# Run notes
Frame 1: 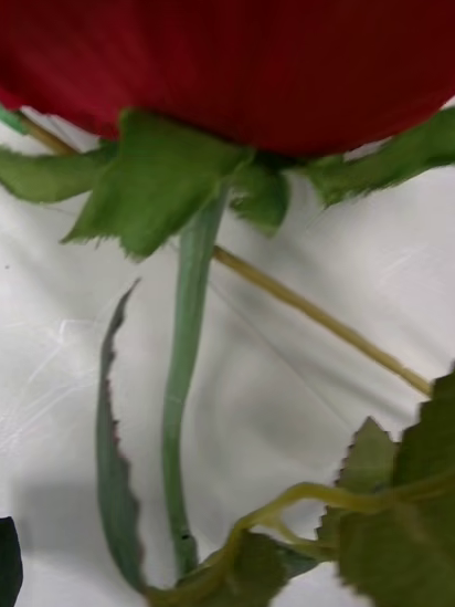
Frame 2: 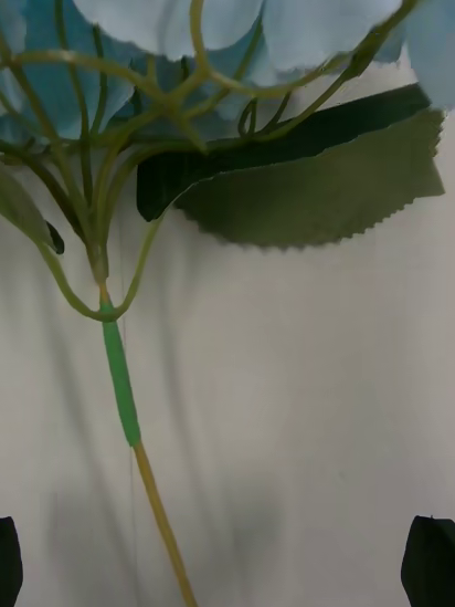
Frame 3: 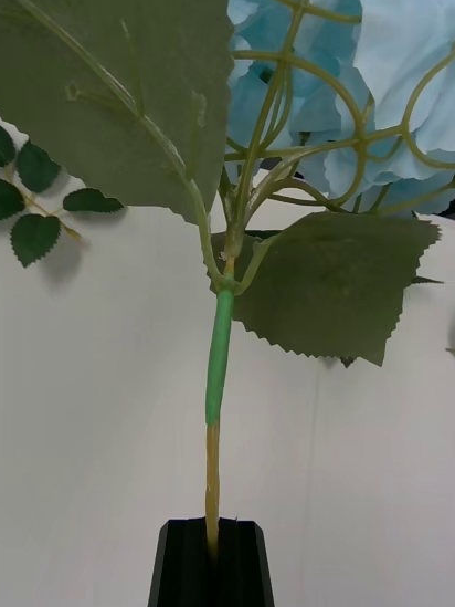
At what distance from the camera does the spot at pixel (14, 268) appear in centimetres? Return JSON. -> {"answer_cm": 28.4}
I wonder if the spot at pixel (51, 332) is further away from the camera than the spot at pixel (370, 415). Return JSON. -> {"answer": false}
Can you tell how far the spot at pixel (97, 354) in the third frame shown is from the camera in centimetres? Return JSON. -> {"answer_cm": 29.0}
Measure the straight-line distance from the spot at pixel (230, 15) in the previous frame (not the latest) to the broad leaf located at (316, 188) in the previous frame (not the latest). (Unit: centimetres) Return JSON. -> {"answer_cm": 7.5}
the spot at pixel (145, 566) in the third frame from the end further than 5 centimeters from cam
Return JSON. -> {"answer": true}
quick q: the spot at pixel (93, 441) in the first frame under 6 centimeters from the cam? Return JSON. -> {"answer": false}
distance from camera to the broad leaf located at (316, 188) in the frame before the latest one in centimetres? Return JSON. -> {"answer_cm": 13.8}
